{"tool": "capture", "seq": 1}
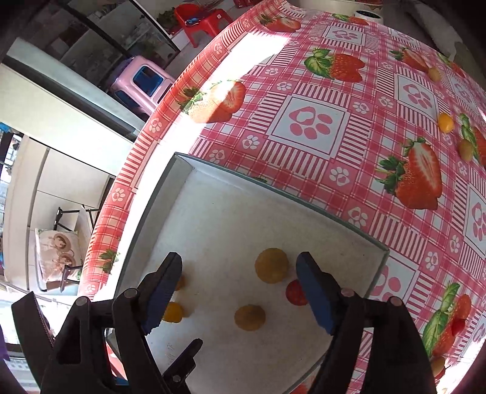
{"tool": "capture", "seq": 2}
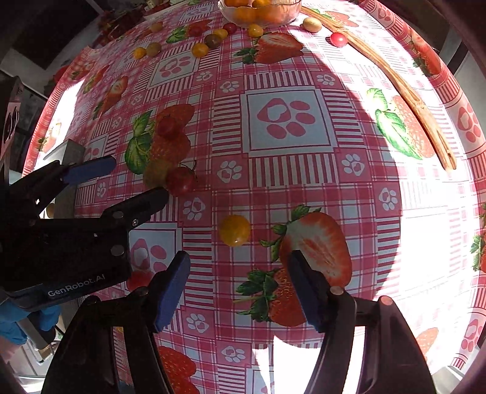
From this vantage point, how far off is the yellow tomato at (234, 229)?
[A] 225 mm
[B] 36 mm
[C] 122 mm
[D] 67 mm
C

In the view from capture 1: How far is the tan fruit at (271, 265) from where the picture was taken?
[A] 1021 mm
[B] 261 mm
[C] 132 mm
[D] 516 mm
C

